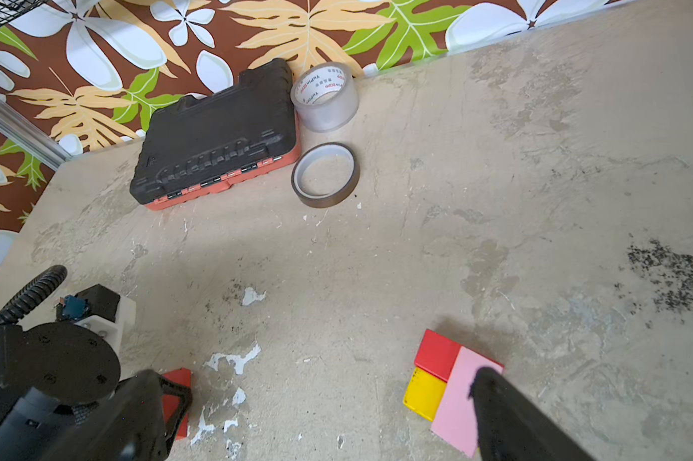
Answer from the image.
Input: If the photo were a map with north at the top, would the pink block at <452, 426> be north of the red block at <436, 355>? Answer in JSON.
Output: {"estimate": "no"}
Input: Would a rule saying the gripper must be to the right of the red block at <436, 355>, in the camera's view, be satisfied? Answer in JSON.
Output: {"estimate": "no"}
